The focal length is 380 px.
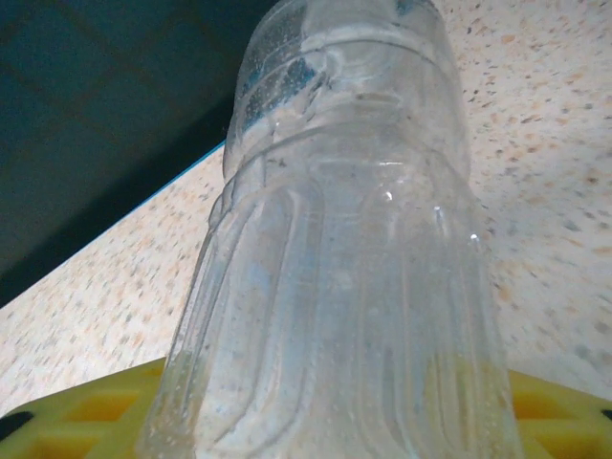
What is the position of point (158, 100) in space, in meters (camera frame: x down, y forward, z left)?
(-0.067, 0.188, 0.075)

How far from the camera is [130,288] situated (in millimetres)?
194

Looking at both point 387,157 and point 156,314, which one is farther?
point 156,314

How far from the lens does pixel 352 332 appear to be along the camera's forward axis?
0.214ft

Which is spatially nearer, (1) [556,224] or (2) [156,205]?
(1) [556,224]

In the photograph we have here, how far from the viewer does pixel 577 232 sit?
0.110m

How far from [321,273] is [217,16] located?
0.486 feet

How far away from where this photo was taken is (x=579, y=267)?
107mm

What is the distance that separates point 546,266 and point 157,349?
15.8 cm

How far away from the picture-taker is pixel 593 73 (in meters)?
0.124

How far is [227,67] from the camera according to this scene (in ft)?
0.612

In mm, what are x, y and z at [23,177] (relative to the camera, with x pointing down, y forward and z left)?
(-30, 196, 151)

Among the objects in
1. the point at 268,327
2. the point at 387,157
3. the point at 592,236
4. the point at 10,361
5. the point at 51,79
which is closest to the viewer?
the point at 268,327

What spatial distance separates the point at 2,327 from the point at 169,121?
0.177 meters

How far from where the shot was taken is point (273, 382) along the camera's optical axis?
61mm

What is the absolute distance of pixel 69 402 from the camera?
0.067m

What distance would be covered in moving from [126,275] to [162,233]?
0.030 m

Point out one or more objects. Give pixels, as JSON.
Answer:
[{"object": "clear ribbed plastic bottle", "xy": [335, 239]}]
